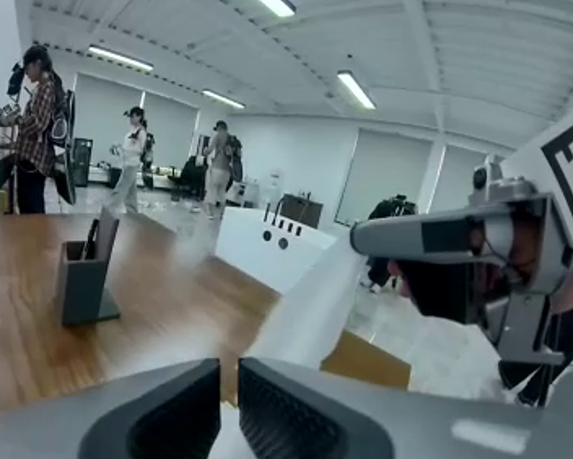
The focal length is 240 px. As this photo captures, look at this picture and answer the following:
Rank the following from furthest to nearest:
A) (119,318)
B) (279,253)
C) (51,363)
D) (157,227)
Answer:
(279,253), (157,227), (119,318), (51,363)

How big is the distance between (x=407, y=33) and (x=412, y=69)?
2.375ft

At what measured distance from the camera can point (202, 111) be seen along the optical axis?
17.218 ft

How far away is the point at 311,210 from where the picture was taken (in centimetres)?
502.3

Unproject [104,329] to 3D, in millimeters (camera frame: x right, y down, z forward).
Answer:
(-247, 145, 267)

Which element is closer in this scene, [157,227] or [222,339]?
[222,339]

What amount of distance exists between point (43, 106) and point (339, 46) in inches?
126.96

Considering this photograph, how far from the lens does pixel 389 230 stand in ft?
0.565

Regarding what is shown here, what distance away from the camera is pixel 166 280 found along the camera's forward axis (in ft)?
1.514

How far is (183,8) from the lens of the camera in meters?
2.243

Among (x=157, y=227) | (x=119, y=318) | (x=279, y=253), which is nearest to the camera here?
(x=119, y=318)

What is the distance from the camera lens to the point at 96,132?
4.017 metres

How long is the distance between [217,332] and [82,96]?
19.318ft

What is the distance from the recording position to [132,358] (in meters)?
0.245

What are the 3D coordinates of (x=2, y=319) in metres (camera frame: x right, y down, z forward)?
(-0.367, 0.126, 0.177)

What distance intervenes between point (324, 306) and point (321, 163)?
16.709 ft

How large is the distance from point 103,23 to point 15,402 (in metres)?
4.415

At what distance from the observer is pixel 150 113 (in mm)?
4320

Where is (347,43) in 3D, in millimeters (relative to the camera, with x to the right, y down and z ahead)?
(851, -2231, 2660)

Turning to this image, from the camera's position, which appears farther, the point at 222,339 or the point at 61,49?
the point at 61,49

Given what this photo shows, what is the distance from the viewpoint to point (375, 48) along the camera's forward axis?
2.630 meters

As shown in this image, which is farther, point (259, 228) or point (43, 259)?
point (259, 228)
